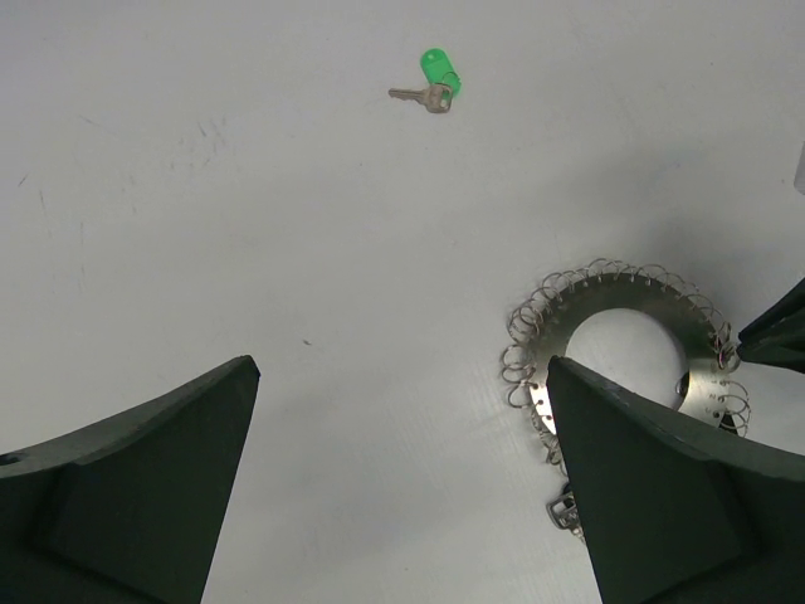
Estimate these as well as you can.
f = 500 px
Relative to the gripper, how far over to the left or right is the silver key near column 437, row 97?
27 millimetres to the right

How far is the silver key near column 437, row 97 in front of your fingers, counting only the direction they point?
307 millimetres

